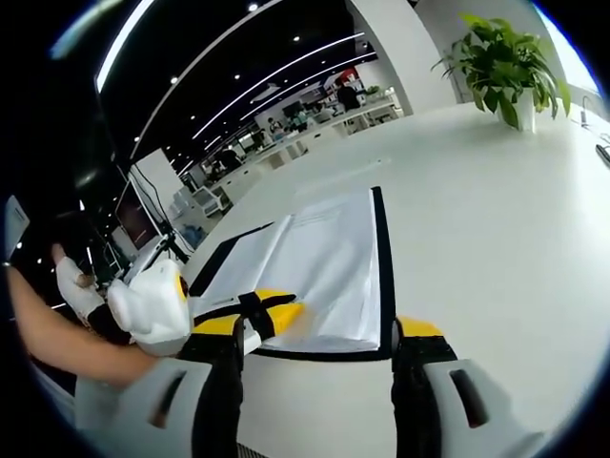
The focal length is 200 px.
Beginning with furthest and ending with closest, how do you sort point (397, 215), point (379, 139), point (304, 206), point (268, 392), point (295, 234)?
point (379, 139) → point (304, 206) → point (295, 234) → point (397, 215) → point (268, 392)

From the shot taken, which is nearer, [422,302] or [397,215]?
[422,302]

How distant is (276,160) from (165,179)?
272.7 centimetres

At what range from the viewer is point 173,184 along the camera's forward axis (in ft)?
12.046

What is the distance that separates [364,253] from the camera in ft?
0.799

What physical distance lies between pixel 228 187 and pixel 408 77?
9.721 ft

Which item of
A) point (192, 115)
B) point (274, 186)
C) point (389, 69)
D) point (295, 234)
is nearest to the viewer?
point (295, 234)

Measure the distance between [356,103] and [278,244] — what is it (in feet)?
14.756

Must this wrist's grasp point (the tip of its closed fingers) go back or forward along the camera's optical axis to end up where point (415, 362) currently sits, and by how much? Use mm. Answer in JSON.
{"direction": "back", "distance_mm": 38}

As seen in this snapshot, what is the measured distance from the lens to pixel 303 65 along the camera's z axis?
4375 millimetres

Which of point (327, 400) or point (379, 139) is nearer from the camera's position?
point (327, 400)

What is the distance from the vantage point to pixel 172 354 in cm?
12.3

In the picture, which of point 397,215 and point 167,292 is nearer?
point 167,292

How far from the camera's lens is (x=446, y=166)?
1.047ft

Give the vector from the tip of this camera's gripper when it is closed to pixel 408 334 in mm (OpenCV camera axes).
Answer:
(62, 8, -10)

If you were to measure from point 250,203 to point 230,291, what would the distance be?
0.532m

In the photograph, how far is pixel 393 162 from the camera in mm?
445

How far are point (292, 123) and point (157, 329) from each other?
6043 millimetres

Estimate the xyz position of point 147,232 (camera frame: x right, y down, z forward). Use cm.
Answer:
(-60.6, -0.4, 55.0)

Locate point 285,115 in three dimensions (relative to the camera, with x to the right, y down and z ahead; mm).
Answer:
(-805, -3415, 5105)

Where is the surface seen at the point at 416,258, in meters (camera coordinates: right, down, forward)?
(0.118, 0.028, 0.209)

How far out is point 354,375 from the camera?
141 millimetres

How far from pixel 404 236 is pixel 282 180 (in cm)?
67.2

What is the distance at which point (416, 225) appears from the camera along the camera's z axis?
0.247 m

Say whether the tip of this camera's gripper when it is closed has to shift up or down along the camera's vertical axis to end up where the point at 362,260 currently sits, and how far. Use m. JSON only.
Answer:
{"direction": "up", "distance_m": 0.030}

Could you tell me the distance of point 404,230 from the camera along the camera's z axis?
0.253 m

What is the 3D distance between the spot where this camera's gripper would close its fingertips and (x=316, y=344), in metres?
0.066
